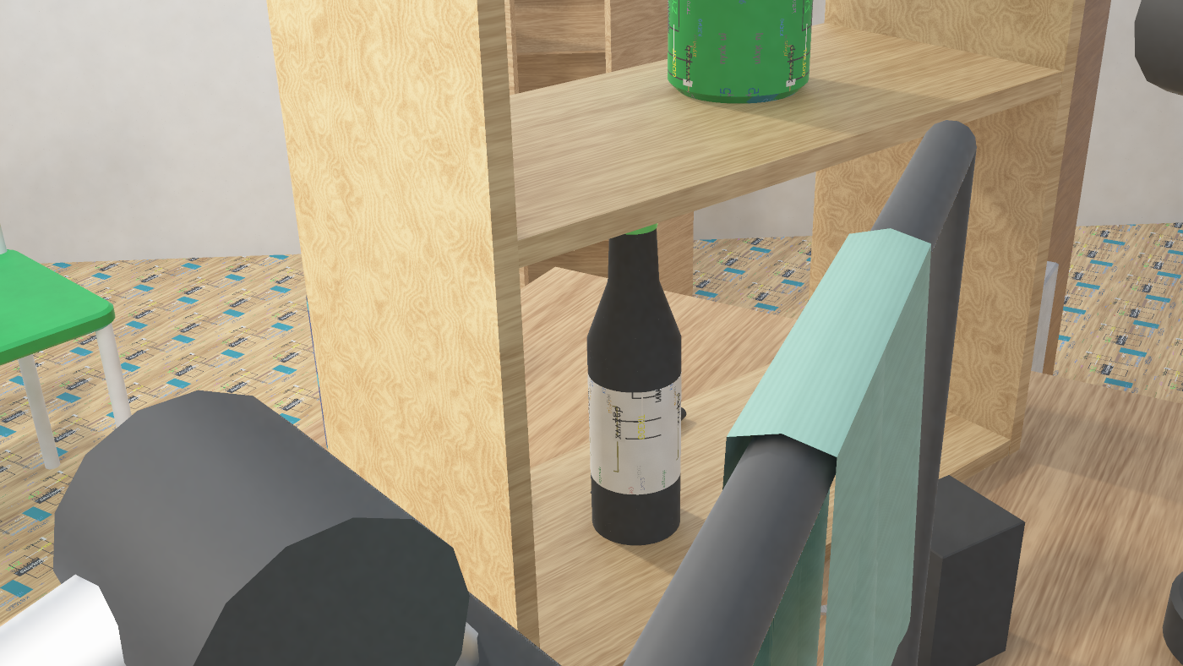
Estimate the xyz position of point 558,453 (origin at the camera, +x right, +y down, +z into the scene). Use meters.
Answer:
(-0.026, 0.092, 0.955)

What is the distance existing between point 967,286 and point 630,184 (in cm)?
38.8

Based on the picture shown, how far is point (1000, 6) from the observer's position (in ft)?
2.723

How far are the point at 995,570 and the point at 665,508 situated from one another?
0.214 meters

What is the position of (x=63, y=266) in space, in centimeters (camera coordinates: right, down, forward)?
(-144.6, -18.2, 342.1)

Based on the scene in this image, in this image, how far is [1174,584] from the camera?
744 mm

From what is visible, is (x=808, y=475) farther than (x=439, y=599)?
No

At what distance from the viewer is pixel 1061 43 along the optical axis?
80.3cm

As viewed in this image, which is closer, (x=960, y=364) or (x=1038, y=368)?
(x=960, y=364)

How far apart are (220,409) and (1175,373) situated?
2672 millimetres

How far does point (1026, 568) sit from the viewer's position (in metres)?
0.813

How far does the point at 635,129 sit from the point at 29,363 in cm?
199.9

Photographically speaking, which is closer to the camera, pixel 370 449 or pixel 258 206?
pixel 370 449

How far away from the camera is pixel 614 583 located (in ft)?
2.584

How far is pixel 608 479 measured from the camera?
0.808 metres

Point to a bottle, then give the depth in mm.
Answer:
(635, 398), 774 mm

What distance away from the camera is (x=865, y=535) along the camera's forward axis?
32.5 centimetres

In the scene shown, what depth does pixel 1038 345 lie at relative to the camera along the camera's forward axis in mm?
2172
